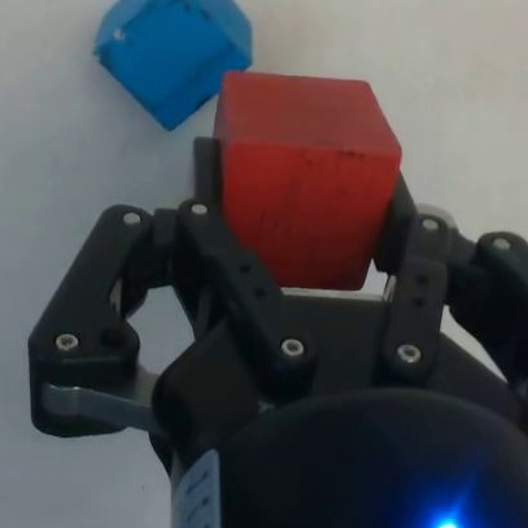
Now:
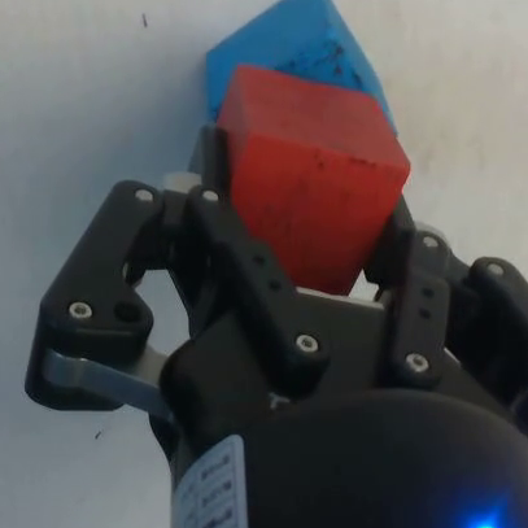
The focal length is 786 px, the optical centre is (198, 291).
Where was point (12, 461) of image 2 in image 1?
[8, 406]
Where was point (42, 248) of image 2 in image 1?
[1, 201]
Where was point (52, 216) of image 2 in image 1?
[5, 170]
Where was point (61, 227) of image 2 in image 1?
[14, 180]
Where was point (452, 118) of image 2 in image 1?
[326, 54]
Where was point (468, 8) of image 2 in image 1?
out of view
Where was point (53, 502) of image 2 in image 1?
[50, 446]
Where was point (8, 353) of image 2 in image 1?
out of view
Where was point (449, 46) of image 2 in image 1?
out of view
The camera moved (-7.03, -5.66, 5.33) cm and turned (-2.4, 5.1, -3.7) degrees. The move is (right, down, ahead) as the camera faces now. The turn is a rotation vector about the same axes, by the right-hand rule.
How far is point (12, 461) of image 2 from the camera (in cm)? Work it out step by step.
Match in image 1: (8, 406)
Lens distortion: small
Without the rotation = (8, 406) rotated by (2.4, -5.1, 3.7) degrees = (-73, 360)
Disparity in y = 360 − 461 = -101 px
Pixels from centre = 360 − 291 = 69 px
Depth = (focal length × move down − pixels from centre × move ahead) ÷ disparity = (786 × (-5.66) − 69 × 5.33) ÷ (-101) = (-4448.76 − 367.77) ÷ (-101) = -4816.53 ÷ (-101) = 47.7 cm
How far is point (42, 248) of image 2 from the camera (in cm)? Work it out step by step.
Match in image 1: (1, 201)
Lens distortion: small
Without the rotation = (1, 201) rotated by (2.4, -5.1, 3.7) degrees = (-69, 149)
Disparity in x = -69 − 42 = -111 px
Pixels from centre = -69 − 198 = -267 px
Depth = (focal length × move right − pixels from centre × move ahead) ÷ disparity = (786 × (-7.03) − (-267) × 5.33) ÷ (-111) = (-5525.58 − (-1423.11)) ÷ (-111) = -4102.47 ÷ (-111) = 37.0 cm
